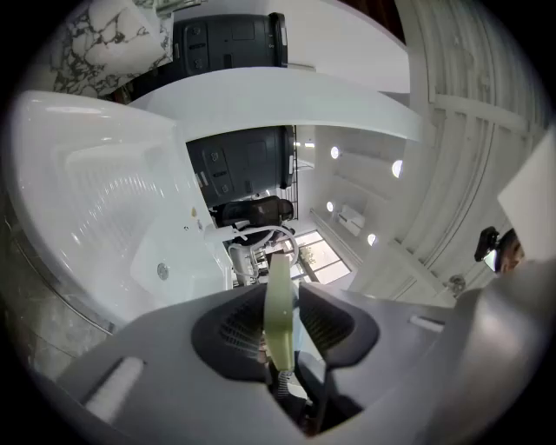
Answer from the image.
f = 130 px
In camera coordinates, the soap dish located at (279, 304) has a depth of 0.1m.
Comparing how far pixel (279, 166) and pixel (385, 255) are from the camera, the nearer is pixel (279, 166).
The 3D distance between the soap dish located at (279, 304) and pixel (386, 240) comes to 2.4m.
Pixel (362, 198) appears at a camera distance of 4.9m.
